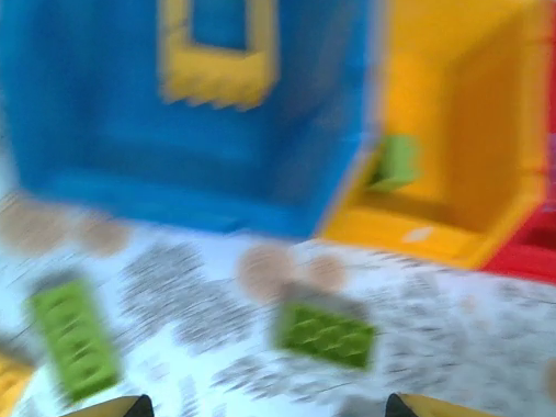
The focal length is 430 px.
(1) If the image were mistakenly rotated a full 360 degrees, which side of centre would the blue bin at 126,126 land on, left or right?
1. left 2. right
Solution: 1.
(2) If only the right half of the picture were blacked out, would the blue bin at 126,126 be mostly blacked out too?
1. yes 2. no
Solution: 2.
